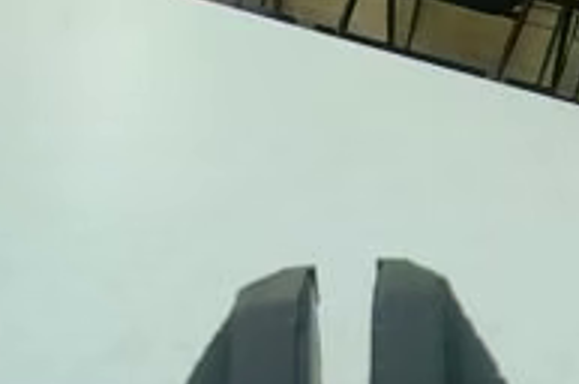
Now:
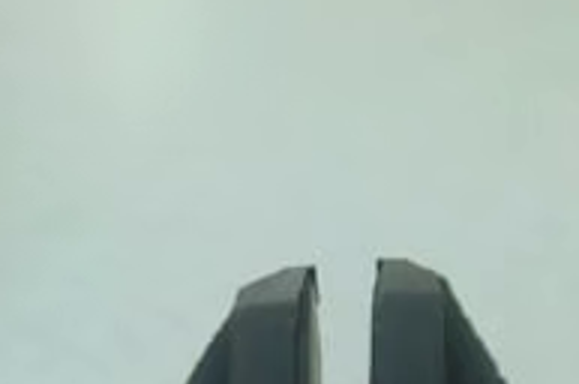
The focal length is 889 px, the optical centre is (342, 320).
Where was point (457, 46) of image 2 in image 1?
[465, 181]
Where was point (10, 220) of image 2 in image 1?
[83, 354]
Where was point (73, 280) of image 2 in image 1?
out of view
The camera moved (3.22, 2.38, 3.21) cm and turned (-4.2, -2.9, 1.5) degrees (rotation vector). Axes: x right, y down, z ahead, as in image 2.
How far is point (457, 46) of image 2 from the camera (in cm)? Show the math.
In image 1: (465, 181)
Lens distortion: small
Without the rotation = (465, 181) rotated by (4.2, 2.9, -1.5) degrees = (509, 108)
Shift in y = 108 - 46 = 62 px
Pixels from centre = 108 - 320 = -212 px
Depth = (focal length * move down - pixels from centre * move ahead) / shift = (889 * 2.38 - (-212) * 3.21) / 62 = (2115.82 - (-680.52)) / 62 = 2796.34 / 62 = 45.1 cm
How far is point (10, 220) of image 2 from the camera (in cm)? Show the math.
In image 1: (83, 354)
Lens distortion: small
Without the rotation = (83, 354) rotated by (4.2, 2.9, -1.5) degrees = (131, 295)
Shift in x = 131 - 10 = 121 px
Pixels from centre = 131 - 342 = -211 px
Depth = (focal length * move right - pixels from centre * move ahead) / shift = (889 * 3.22 - (-211) * 3.21) / 121 = (2862.58 - (-677.31)) / 121 = 3539.89 / 121 = 29.3 cm
